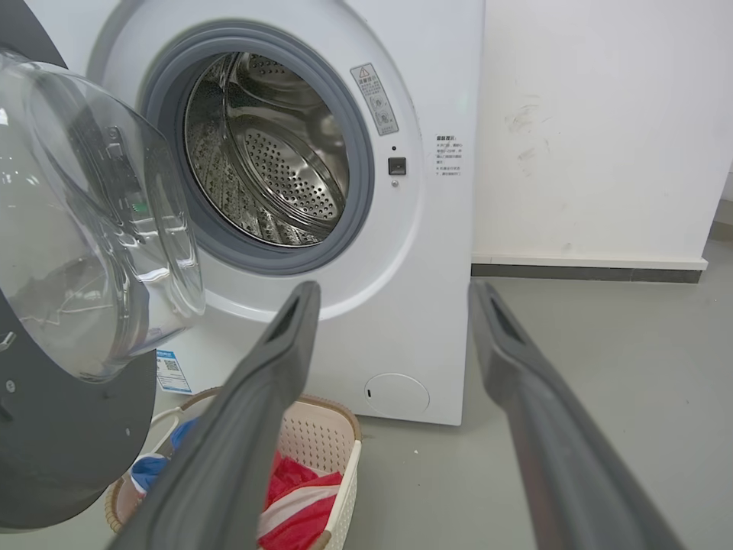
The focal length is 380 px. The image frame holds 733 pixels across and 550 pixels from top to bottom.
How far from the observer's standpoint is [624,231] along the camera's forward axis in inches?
38.82

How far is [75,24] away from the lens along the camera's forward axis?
46.3 cm

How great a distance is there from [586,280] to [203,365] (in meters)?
1.029

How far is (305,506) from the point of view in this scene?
53.7 centimetres

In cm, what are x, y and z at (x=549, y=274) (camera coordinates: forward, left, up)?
(109.6, -54.2, 0.2)

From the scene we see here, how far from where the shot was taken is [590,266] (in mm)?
1054

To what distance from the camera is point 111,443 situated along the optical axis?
28.6cm

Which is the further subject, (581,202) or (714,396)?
(581,202)

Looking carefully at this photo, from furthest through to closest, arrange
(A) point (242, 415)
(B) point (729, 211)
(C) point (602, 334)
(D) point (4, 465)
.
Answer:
1. (B) point (729, 211)
2. (C) point (602, 334)
3. (D) point (4, 465)
4. (A) point (242, 415)

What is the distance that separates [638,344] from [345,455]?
71.1cm

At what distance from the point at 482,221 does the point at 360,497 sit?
0.774m

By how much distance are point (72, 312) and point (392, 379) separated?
0.466m

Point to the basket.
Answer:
(341, 451)

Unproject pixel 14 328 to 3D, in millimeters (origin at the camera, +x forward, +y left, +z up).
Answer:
(228, 209, -32)

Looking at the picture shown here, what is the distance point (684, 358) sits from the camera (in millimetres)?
774

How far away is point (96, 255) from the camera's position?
28.4 cm

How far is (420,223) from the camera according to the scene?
1.588ft

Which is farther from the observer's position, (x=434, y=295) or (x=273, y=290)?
(x=273, y=290)
